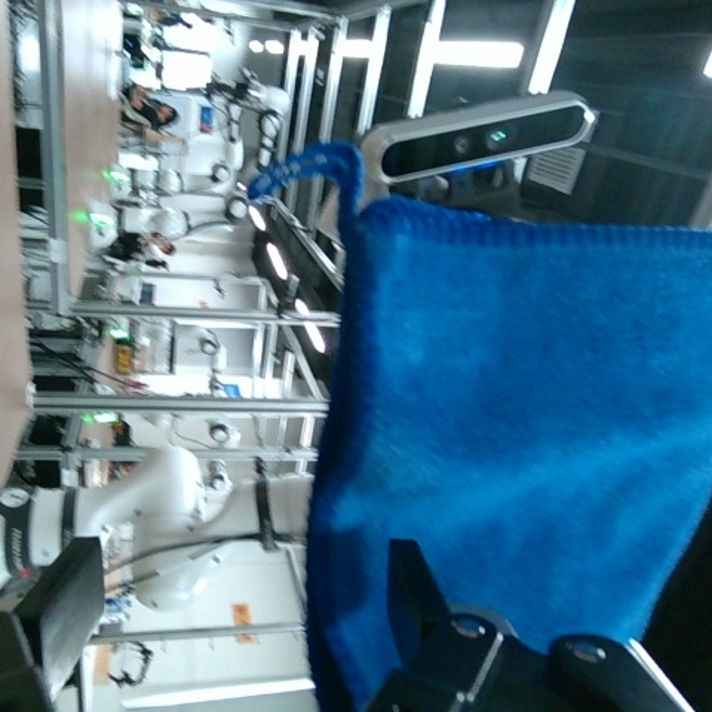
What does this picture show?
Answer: A blue cloth hangs close to a black gripper, with white robot arms, metal frames and a few people in the sideways-looking room behind.
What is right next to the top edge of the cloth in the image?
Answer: A silver camera-like bar with a dark front is next to it.
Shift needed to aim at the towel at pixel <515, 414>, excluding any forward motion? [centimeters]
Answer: right: 7.6 centimetres / up: 4.8 centimetres
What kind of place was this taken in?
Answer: It looks like a robotics lab or workshop with metal frames and work tables.
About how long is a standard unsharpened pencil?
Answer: About 19 centimetres
